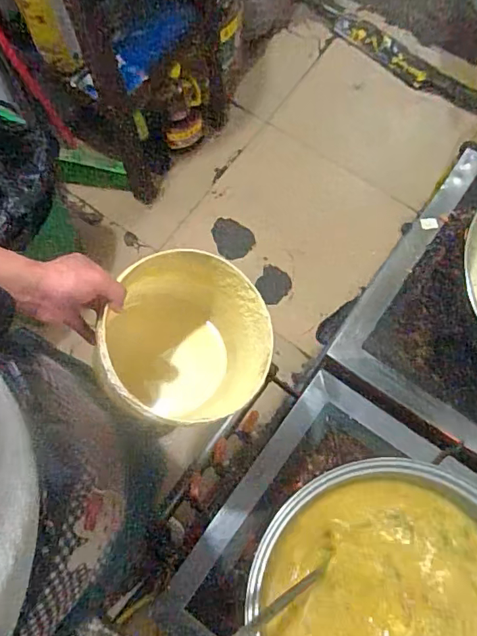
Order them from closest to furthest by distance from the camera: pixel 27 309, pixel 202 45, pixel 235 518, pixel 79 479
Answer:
1. pixel 79 479
2. pixel 27 309
3. pixel 235 518
4. pixel 202 45

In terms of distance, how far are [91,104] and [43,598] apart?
1495mm

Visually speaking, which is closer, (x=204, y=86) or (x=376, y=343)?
(x=376, y=343)

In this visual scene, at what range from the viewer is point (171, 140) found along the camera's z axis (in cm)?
172.0

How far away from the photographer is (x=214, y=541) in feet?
3.125

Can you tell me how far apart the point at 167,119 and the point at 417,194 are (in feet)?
2.838

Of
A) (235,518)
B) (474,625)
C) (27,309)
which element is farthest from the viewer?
(235,518)

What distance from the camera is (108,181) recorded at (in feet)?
5.601

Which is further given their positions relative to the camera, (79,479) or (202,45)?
(202,45)

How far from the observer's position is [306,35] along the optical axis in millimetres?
2027

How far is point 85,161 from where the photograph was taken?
1.665 m

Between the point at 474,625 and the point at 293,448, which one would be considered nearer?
the point at 474,625

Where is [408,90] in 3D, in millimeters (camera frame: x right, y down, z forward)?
(643, -850, 1975)

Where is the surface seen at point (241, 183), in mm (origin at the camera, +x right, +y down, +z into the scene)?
(9, -463, 1791)

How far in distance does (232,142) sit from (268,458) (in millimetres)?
1237

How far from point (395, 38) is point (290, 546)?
1907 millimetres

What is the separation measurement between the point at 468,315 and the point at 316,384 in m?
0.334

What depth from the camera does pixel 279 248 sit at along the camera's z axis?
5.553 feet

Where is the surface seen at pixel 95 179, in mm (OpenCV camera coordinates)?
(-491, -460, 1704)

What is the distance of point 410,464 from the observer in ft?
2.522

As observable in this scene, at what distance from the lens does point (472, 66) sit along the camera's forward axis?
6.180 ft

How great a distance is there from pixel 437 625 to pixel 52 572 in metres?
0.665

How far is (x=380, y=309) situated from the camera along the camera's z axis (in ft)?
3.555
